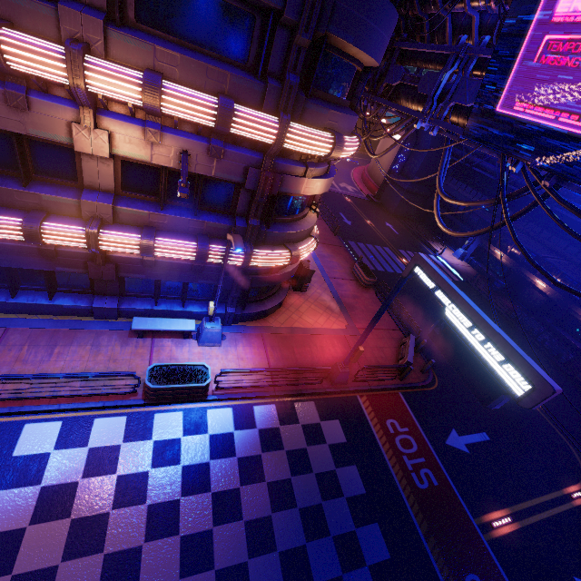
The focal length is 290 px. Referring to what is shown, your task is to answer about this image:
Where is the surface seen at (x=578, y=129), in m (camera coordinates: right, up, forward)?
(6.65, 3.72, 6.70)

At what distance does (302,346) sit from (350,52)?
39.4ft

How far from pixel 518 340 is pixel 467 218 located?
1658 centimetres

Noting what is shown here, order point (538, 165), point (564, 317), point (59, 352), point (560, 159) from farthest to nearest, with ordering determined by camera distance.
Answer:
1. point (564, 317)
2. point (59, 352)
3. point (538, 165)
4. point (560, 159)

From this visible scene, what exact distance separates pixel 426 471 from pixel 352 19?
16076 millimetres

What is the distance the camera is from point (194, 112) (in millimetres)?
7898

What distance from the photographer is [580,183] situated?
6.83m

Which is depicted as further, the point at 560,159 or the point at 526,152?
the point at 526,152

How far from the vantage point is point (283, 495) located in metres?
9.73

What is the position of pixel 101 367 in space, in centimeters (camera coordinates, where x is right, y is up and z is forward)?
(-710, -288, 1090)

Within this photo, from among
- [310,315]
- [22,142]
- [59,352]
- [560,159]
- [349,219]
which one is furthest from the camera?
[349,219]

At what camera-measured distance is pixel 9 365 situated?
996 cm

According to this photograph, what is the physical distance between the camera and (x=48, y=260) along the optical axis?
10.4 metres

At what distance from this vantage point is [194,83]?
26.7 ft

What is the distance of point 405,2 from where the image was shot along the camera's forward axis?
12.8 m

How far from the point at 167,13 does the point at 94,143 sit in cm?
396

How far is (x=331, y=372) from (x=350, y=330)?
4016 mm

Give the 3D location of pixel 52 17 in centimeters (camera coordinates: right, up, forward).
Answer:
(-552, 632, 673)

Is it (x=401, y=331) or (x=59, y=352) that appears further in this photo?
(x=401, y=331)

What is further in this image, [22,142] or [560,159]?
[22,142]

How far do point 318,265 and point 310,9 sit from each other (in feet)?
50.9

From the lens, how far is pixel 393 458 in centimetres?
1199

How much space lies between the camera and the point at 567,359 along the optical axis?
71.7ft
